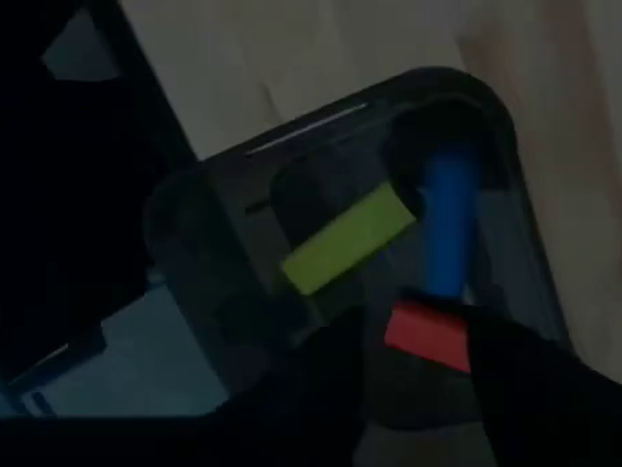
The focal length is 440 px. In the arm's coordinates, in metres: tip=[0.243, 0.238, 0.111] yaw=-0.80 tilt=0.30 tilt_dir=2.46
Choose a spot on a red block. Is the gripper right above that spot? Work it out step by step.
Red block: at (425, 332)
Going straight down, the gripper lands at: (469, 201)
Gap right in the picture ~ -0.011 m
Gap up in the picture ~ -0.048 m
Picture right, in the arm's axes = (cos(yaw), sin(yaw)) = (cos(-0.80), sin(-0.80)) = (0.697, -0.717)
Picture up, in the arm's axes = (-sin(yaw), cos(yaw)) = (0.717, 0.697)
Move = gap right * picture right + gap up * picture up = -0.011 * (0.697, -0.717) + (-0.048) * (0.717, 0.697) = (-0.042, -0.026) m
Goal = tip + move = (0.243, 0.238) + (-0.042, -0.026) = (0.201, 0.212) m
Distance to move = sqrt((-0.042)**2 + (-0.026)**2) = 0.049 m
Lined up (within 0.02 m)? 0.049 >= 0.02, so no
